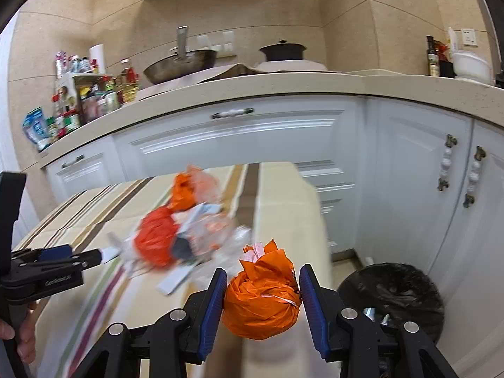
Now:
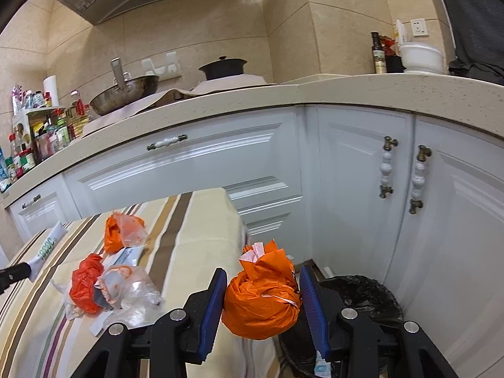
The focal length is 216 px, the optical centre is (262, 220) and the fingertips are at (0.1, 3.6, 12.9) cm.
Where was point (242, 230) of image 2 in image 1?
[318, 202]
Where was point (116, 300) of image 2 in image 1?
[208, 251]
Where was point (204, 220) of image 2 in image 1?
[282, 187]
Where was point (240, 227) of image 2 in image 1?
[317, 198]
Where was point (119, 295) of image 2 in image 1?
[211, 246]
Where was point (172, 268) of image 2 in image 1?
[258, 226]
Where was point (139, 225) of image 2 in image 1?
[214, 184]
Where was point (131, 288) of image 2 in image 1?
[234, 236]
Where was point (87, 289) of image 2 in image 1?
[159, 238]
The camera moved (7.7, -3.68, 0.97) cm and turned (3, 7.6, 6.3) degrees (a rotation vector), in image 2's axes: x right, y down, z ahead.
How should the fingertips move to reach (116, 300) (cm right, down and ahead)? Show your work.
Same point in image 1: (208, 251)
Lens distortion: too large to triangulate
Depth ≈ 16.9 cm
Right of the camera ≈ -14.6 cm
Down from the camera ≈ 8.0 cm
From the fingertips = (right, down, depth) - fingertips = (-14.6, 8.0, 16.9) - (0.1, 3.6, 12.9) = (-14.7, 4.4, 4.0) cm
Between the fingers? no
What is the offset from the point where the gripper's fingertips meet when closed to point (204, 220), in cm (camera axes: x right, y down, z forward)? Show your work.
Same point in image 1: (282, 187)
Lens distortion: small
With the camera's turn undone = (282, 187) rotated by (-3, -7.6, -6.3) degrees = (250, 198)
Parallax in x = 250 - 204 = 46 px
Pixels from centre = 250 - 262 = -12 px
Depth = (focal length · move right - pixels from centre · move ahead) / parallax = (216 · 7.7 - (-12) · 0.97) / 46 = (1663.2 - (-11.64)) / 46 = 1674.84 / 46 = 36.4 cm
Right of the camera ≈ -10.1 cm
Down from the camera ≈ -0.1 cm
From the fingertips = (right, down, depth) - fingertips = (-10.1, -0.1, 36.4) - (0.1, 3.6, 12.9) = (-10.2, -3.7, 23.5) cm
Between the fingers? no
